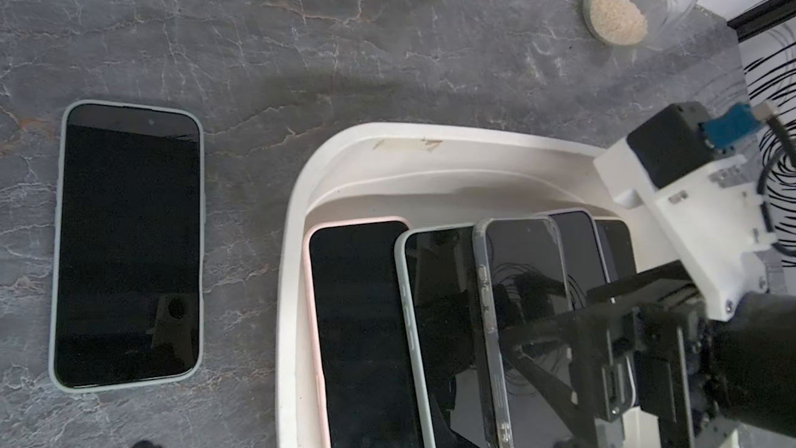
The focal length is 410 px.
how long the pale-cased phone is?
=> Approximately 151 mm.
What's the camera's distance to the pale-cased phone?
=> I'd say 233 mm.
